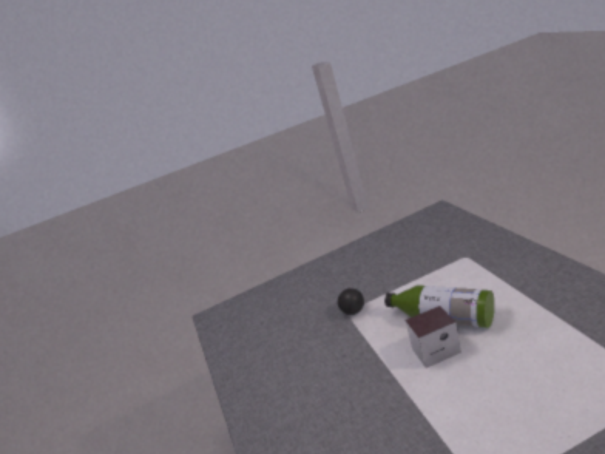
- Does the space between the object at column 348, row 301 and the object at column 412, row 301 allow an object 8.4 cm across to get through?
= no
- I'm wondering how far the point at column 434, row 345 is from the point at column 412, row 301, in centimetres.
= 11.6
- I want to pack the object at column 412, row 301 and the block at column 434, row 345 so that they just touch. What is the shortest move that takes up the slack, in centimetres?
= 1.0
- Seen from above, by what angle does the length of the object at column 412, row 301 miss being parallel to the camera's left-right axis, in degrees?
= 32
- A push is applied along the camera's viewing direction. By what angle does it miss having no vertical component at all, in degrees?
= 24
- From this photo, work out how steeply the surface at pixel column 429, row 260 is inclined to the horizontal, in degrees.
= 0
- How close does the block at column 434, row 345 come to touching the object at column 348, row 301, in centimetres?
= 15.6
